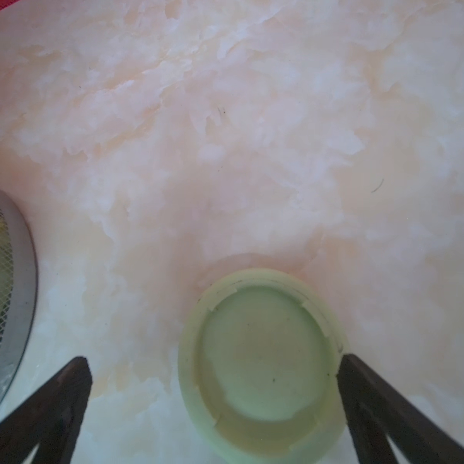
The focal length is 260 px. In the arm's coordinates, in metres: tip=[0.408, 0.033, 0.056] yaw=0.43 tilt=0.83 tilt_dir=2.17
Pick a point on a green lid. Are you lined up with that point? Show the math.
Green lid: at (263, 362)
Where the gripper would land if lowered vertically: (225, 359)
Offset right in the picture ≈ 0.019 m
Offset up in the picture ≈ -0.001 m
Picture right, in the arm's axes = (cos(yaw), sin(yaw)) = (cos(0.43), sin(0.43)) = (0.909, 0.417)
Picture up, in the arm's axes = (-sin(yaw), cos(yaw)) = (-0.417, 0.909)
Move = offset right × picture right + offset up × picture up = 0.019 × (0.909, 0.417) + (-0.001) × (-0.417, 0.909) = (0.018, 0.007) m
New position = tip + move = (0.408, 0.033) + (0.018, 0.007) = (0.426, 0.040) m
Length of the move = √(0.018² + 0.007²) = 0.019 m
Lined up (within 0.02 m)? 0.019 < 0.02, so yes
